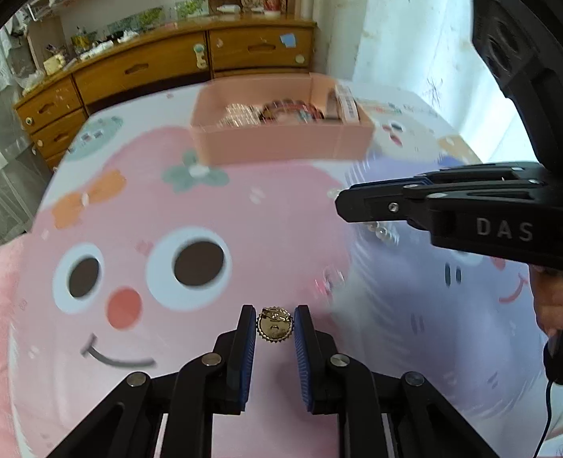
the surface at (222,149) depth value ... 0.220 m.
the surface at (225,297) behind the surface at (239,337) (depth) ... 0.073 m.
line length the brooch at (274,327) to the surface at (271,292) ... 0.047 m.
